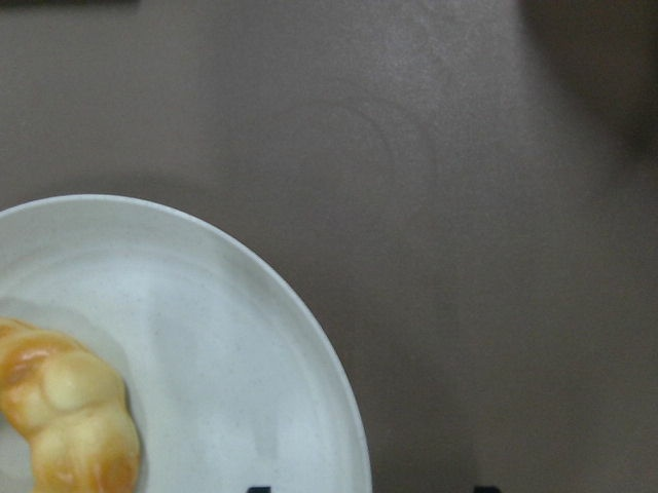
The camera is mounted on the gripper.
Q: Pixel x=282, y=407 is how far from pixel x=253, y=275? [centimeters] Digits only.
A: 5.0
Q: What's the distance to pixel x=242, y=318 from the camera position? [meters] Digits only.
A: 0.179
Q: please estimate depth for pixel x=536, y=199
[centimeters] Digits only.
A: 17.4
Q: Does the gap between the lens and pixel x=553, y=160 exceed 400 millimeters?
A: No.
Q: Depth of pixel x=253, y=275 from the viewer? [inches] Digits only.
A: 6.7
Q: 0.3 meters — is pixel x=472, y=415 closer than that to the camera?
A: Yes.
